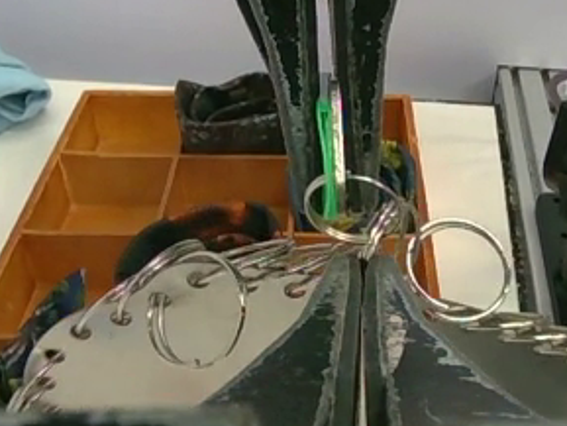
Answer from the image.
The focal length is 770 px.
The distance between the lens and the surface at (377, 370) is 9 cm.
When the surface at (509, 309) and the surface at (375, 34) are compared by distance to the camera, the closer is the surface at (375, 34).
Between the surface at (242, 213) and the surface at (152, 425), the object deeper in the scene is the surface at (242, 213).
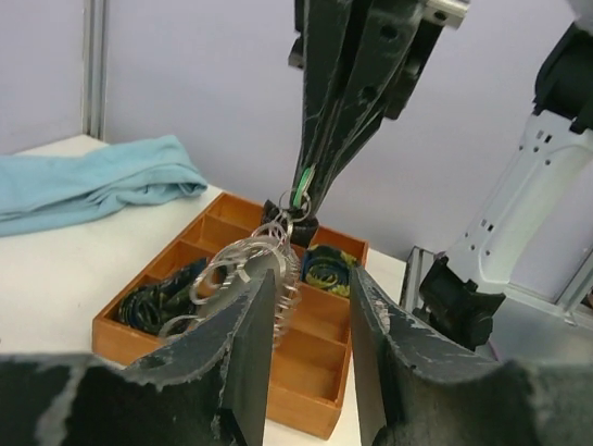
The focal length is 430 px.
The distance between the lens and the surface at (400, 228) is 83 cm.
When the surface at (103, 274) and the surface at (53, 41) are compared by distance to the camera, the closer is the surface at (103, 274).
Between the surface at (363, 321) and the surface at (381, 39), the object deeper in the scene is the surface at (381, 39).
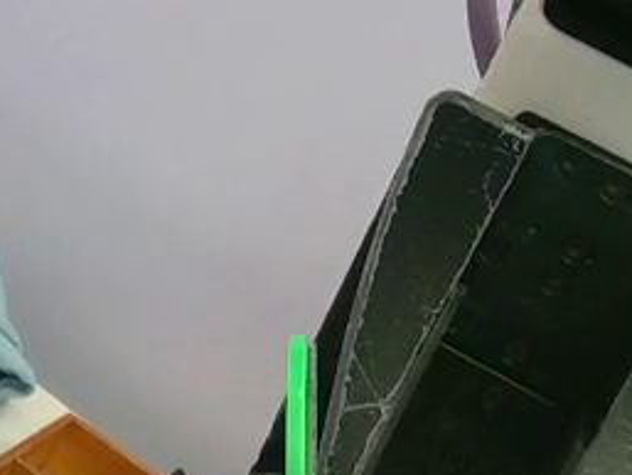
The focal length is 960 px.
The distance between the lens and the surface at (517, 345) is 20 cm.
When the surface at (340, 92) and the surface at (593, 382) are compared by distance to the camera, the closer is the surface at (593, 382).
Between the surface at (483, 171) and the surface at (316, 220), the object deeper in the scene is the surface at (316, 220).
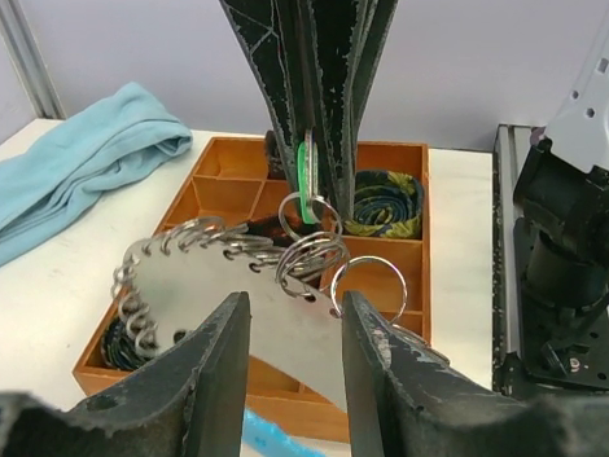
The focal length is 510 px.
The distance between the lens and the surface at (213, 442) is 8 cm.
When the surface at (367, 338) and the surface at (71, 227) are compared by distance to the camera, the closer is the surface at (367, 338).
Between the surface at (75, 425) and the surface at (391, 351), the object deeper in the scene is the surface at (391, 351).
